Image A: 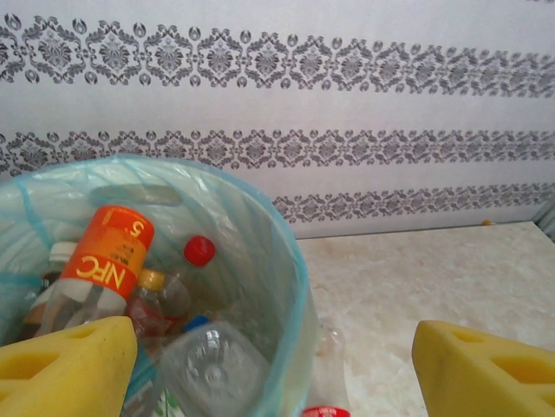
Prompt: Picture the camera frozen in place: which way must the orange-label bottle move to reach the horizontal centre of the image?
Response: right

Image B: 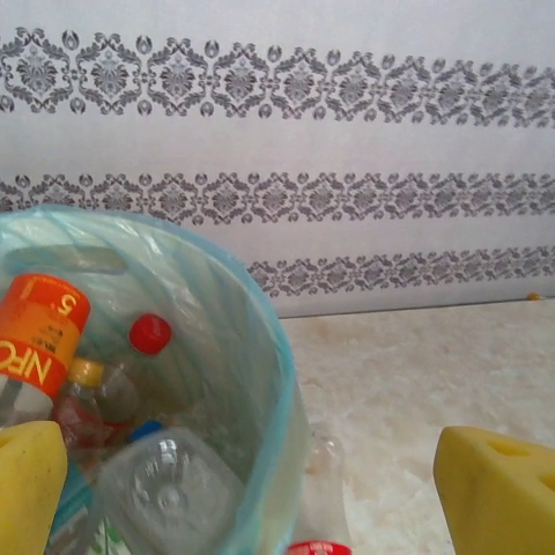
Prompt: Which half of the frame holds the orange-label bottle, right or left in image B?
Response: left

